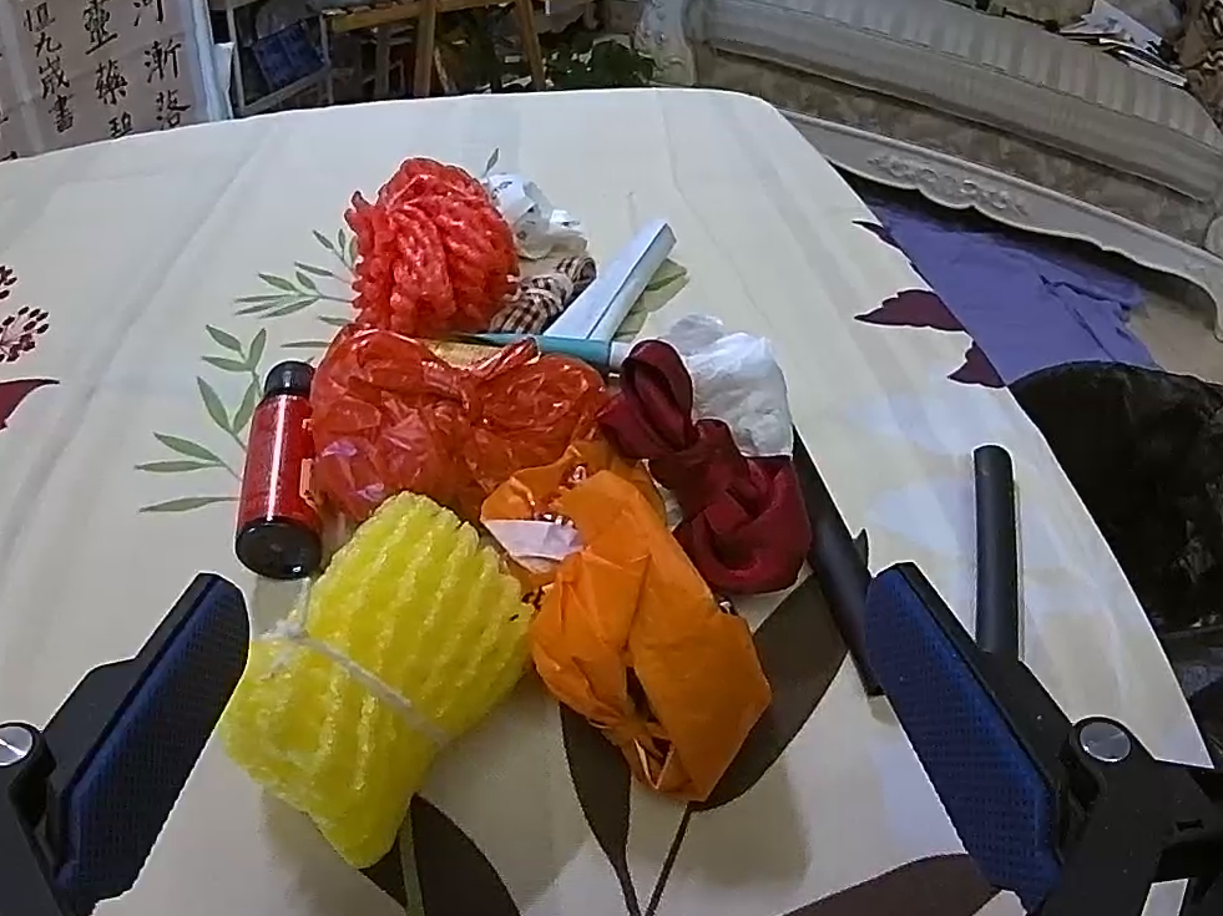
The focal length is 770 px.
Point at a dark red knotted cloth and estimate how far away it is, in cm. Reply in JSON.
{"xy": [712, 479], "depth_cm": 18.8}
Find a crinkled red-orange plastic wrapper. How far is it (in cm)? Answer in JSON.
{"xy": [449, 411], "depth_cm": 19.3}
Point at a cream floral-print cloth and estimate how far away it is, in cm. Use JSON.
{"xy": [70, 279], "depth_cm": 31.2}
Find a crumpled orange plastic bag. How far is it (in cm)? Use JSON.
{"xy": [645, 641], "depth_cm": 13.8}
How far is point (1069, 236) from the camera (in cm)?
142.5
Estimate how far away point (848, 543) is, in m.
0.19
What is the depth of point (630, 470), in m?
0.19
